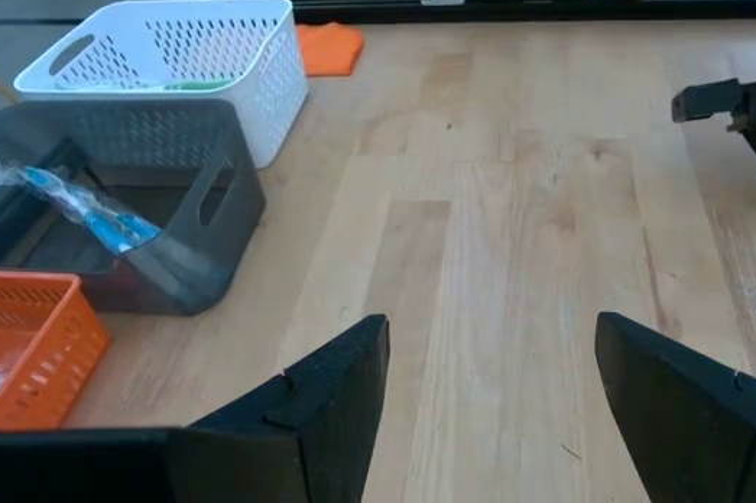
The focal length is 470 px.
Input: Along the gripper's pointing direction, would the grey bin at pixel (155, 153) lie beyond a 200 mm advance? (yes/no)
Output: yes
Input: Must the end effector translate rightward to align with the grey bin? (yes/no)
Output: no
